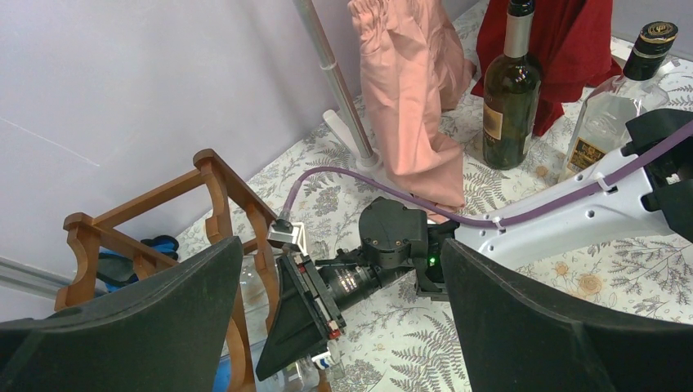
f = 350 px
Am I right that the point at <608, 133> is closer to the camera than the point at <197, 22>, or not? Return JSON.

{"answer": true}

Camera-wise, the point at <384, 95> or the point at <132, 109>, which is closer? Return JSON.

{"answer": "point at <384, 95>"}

If I'm looking through this camera, how far away is the point at <574, 234>? Answer in cm. Return JSON.

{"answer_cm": 29.3}

Not the pixel distance, the real one: how far is the point at <111, 166> from the point at <384, 95>? Answer in cm. Return JSON.

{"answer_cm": 50.1}

Which is further into the scene, the point at <111, 166> or the point at <572, 189>? Return JSON.

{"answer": "point at <111, 166>"}

